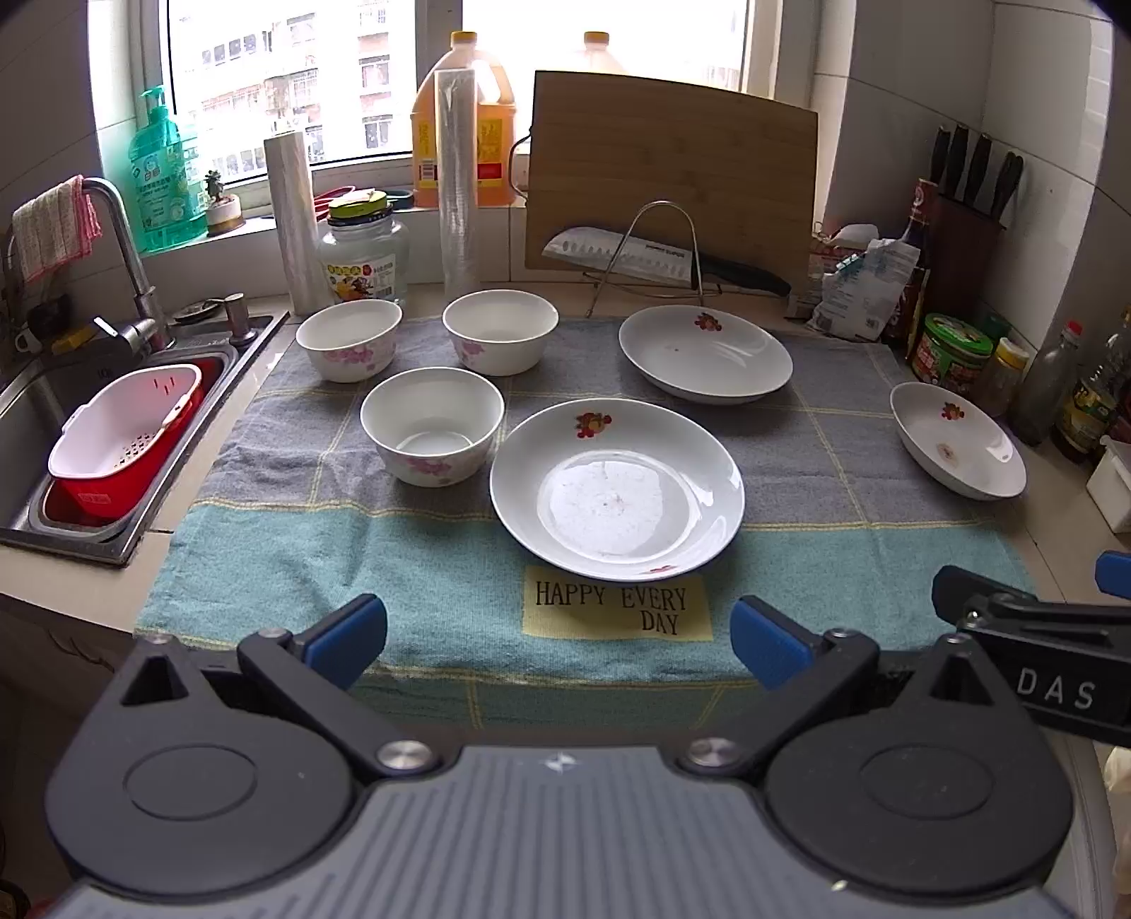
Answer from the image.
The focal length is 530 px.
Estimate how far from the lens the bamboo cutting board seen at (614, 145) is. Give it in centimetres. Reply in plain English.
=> The camera is separated from the bamboo cutting board seen at (614, 145) by 52.4 centimetres.
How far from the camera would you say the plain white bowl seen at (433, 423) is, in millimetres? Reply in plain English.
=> The distance between the lens and the plain white bowl seen at (433, 423) is 433 millimetres.
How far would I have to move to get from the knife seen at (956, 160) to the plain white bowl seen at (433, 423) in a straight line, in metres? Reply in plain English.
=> Measured point to point, the knife seen at (956, 160) and the plain white bowl seen at (433, 423) are 0.779 metres apart.
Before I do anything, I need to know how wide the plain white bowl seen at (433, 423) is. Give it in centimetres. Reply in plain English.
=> In reality, the plain white bowl seen at (433, 423) is 10.4 centimetres wide.
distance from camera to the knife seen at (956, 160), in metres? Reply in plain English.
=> Measured from the camera, the knife seen at (956, 160) is 0.485 metres away.
